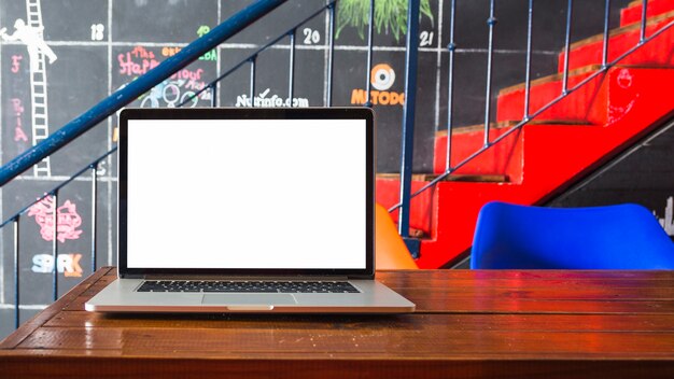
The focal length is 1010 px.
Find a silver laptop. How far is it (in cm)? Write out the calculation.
Location: (247, 214)
Edges: (121, 211), (373, 214)
Size in pixels = sqrt((373 - 121)^2 + (214 - 211)^2) = 252 px
Real size: about 34.7 cm
Depth = focal length * real size / size in pixels = 1010 * 34.7 / 252 = 139.1 cm
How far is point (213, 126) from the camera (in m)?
1.406
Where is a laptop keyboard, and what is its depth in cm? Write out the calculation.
Location: (244, 286)
Edges: (141, 286), (359, 291)
Size in pixels = sqrt((359 - 141)^2 + (291 - 286)^2) = 218 px
Real size: about 28.6 cm
Depth = focal length * real size / size in pixels = 1010 * 28.6 / 218 = 132.5 cm
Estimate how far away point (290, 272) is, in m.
1.383
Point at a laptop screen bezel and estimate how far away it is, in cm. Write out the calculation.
Location: (249, 116)
Edges: (120, 181), (374, 183)
Size in pixels = sqrt((374 - 120)^2 + (183 - 181)^2) = 254 px
Real size: about 35.3 cm
Depth = focal length * real size / size in pixels = 1010 * 35.3 / 254 = 140.4 cm
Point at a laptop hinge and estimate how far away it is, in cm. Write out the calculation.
Location: (246, 278)
Edges: (140, 276), (347, 278)
Size in pixels = sqrt((347 - 140)^2 + (278 - 276)^2) = 207 px
Real size: about 28.3 cm
Depth = focal length * real size / size in pixels = 1010 * 28.3 / 207 = 138.1 cm
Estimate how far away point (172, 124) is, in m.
1.398
